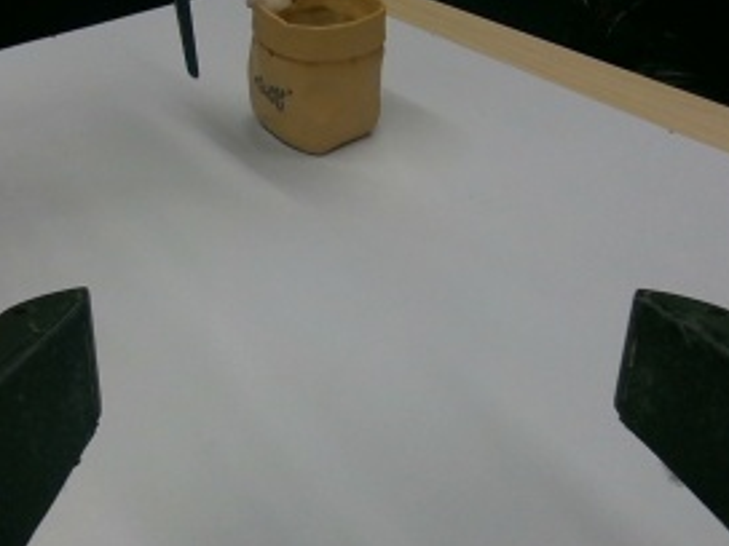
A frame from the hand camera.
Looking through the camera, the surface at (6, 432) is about 6 cm away.
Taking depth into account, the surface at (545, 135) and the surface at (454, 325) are 17 cm apart.
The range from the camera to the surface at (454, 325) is 25 cm.
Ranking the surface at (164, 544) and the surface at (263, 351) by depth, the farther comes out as the surface at (263, 351).
